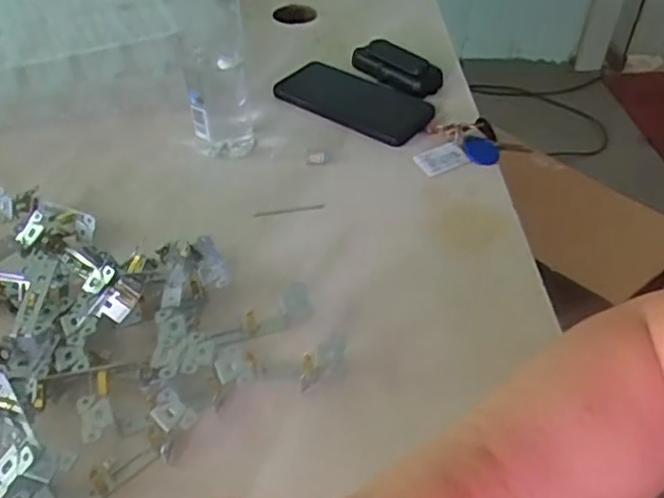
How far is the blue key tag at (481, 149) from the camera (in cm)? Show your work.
Edge pixels: (462, 150), (499, 150)
Real span ≈ 3.6 cm
Span in the image = 499 - 462 = 37 px
Focal length ≈ 630 px
Distance = focal length · real span / span in the image = 630 · 3.6 / 37 = 61.3 cm
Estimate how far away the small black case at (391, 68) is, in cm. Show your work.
Edge pixels: (355, 48), (440, 88)
Real span ≈ 10.4 cm
Span in the image = √((440 - 355)² + (88 - 48)²) = 94 px
Distance = focal length · real span / span in the image = 630 · 10.4 / 94 = 69.7 cm
